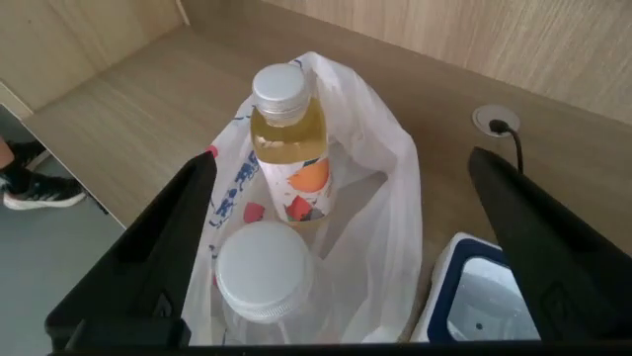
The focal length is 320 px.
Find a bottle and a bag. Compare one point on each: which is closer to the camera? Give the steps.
Bottle: pixel (288, 130), depth ≈ 24.8 cm
Bag: pixel (365, 242), depth ≈ 32.4 cm
Depths: 24.8 < 32.4
Closer to the camera: bottle
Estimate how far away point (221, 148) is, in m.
0.282
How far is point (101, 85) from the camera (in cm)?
55.8
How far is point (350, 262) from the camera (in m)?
0.314
